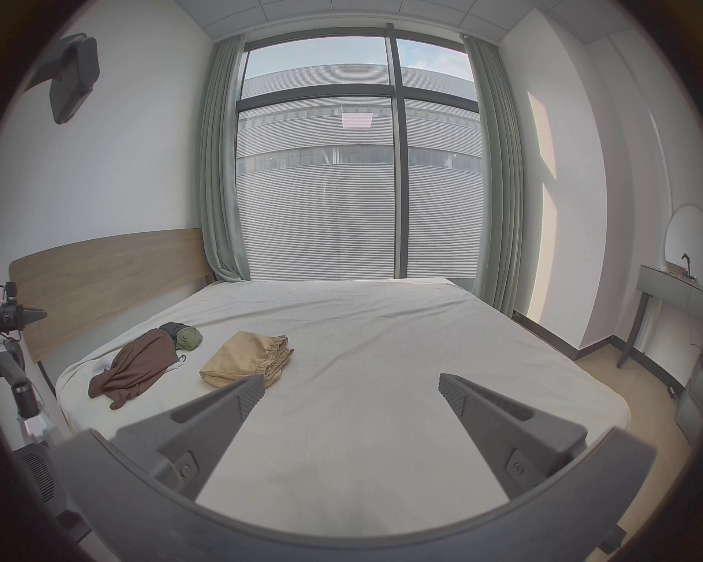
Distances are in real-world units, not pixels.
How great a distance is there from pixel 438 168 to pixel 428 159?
0.114m

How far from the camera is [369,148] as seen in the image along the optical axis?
1.373 meters

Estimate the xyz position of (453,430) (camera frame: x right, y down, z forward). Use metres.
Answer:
(0.214, 0.309, 0.303)

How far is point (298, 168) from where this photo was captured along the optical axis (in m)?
1.403

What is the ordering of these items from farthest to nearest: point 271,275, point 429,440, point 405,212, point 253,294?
point 271,275
point 405,212
point 253,294
point 429,440

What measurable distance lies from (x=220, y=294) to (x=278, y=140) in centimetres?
133.6

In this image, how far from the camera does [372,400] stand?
408mm

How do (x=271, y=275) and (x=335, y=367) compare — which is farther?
(x=271, y=275)

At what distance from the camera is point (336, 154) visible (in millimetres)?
1384

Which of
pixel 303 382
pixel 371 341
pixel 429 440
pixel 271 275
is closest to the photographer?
pixel 429 440

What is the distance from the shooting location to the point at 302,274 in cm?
159.7

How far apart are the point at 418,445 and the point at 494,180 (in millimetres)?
1762

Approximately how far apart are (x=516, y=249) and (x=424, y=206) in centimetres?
86.8

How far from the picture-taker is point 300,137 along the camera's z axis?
1335 millimetres

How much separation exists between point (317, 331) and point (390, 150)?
151.5 centimetres

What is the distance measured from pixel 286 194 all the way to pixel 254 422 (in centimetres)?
155.9

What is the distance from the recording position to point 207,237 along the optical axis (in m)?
1.276

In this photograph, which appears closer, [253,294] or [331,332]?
[331,332]

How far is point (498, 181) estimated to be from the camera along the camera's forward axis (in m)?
1.169

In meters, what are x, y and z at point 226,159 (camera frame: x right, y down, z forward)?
(-0.980, -0.958, 1.165)

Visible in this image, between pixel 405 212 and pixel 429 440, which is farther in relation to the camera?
pixel 405 212

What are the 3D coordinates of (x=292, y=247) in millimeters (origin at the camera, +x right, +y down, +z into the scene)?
(-495, -285, 1547)

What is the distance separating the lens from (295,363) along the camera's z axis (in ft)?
1.788
